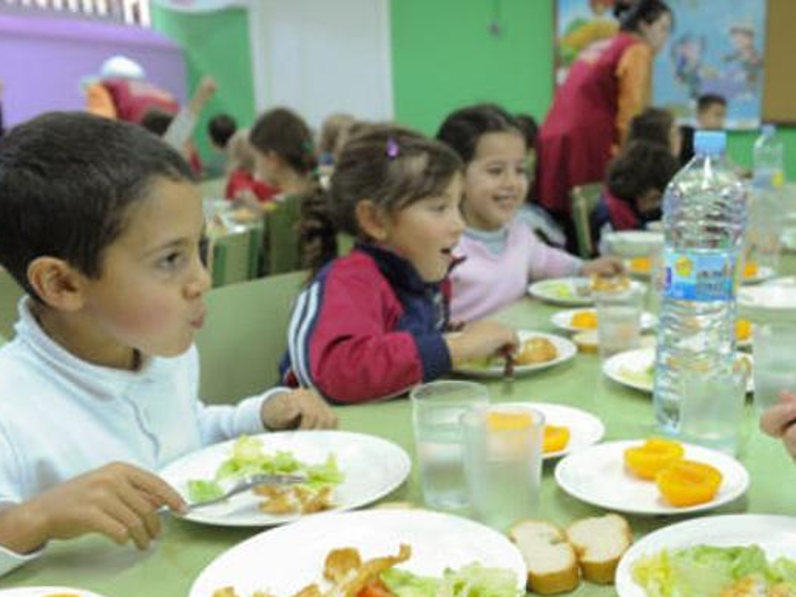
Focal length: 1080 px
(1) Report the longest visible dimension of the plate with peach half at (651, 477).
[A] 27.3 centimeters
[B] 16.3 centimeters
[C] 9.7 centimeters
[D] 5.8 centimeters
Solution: [B] 16.3 centimeters
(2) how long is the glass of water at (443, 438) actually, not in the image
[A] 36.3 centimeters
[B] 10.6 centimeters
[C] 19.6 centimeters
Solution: [B] 10.6 centimeters
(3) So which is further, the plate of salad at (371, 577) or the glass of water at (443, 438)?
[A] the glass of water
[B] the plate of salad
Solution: [A] the glass of water
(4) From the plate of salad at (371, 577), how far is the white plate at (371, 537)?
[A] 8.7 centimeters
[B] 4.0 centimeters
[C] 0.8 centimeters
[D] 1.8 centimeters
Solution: [A] 8.7 centimeters
